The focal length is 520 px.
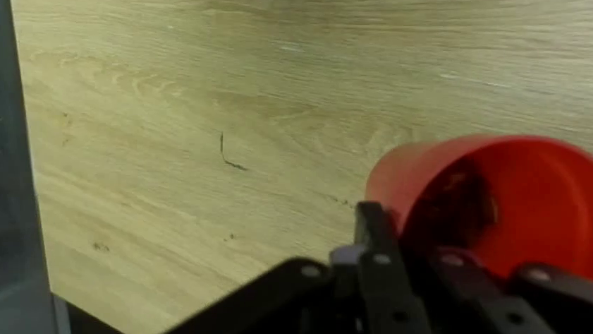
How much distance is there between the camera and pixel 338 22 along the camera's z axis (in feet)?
1.199

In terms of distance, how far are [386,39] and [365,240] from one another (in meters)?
0.234

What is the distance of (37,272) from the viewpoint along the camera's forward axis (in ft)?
2.525

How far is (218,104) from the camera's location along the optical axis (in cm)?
44.2

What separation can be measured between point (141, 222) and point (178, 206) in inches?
2.60

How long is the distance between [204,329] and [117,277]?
1.804ft

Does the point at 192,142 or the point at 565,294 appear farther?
the point at 192,142

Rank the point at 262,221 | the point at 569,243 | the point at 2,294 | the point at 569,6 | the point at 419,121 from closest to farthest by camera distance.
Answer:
1. the point at 569,243
2. the point at 569,6
3. the point at 419,121
4. the point at 262,221
5. the point at 2,294

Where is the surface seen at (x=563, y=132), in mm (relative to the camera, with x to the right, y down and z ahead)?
(158, -20, 313)

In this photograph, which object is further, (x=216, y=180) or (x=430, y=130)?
(x=216, y=180)

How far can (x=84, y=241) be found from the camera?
0.616 meters

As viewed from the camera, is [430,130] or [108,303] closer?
[430,130]

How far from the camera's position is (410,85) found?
352mm

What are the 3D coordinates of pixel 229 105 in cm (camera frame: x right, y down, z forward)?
(-5.6, -5.1, 43.6)

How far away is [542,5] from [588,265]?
7.27 inches

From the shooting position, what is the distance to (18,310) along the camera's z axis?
2.824 ft

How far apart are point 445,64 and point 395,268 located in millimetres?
242

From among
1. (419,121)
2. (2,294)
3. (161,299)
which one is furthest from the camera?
(2,294)

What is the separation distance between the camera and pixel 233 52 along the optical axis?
1.371 ft

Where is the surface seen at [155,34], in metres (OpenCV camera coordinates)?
(-0.124, -0.116, 0.456)

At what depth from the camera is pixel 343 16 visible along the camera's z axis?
1.189 feet

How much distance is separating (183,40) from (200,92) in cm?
4.5

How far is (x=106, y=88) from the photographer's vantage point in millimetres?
511
